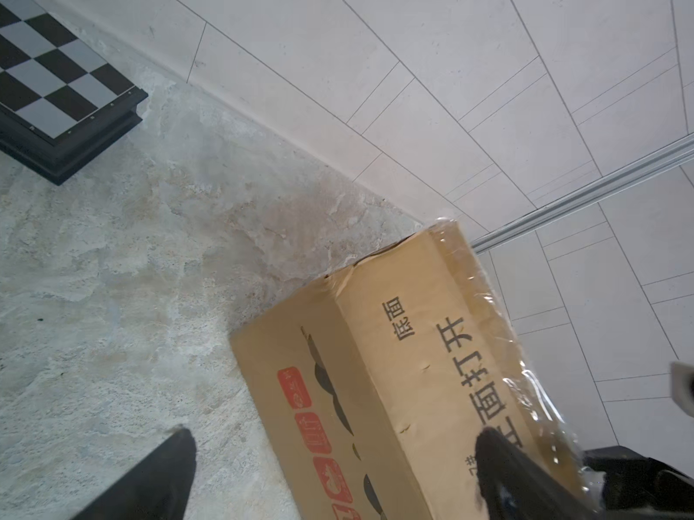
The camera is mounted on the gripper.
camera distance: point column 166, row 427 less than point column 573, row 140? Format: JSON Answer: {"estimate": true}
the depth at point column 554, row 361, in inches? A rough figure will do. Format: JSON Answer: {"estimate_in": 27}
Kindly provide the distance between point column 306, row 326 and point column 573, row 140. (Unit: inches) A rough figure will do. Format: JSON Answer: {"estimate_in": 26}
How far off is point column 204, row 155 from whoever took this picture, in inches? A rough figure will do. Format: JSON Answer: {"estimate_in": 15}
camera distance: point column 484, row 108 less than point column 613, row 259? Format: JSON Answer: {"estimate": true}
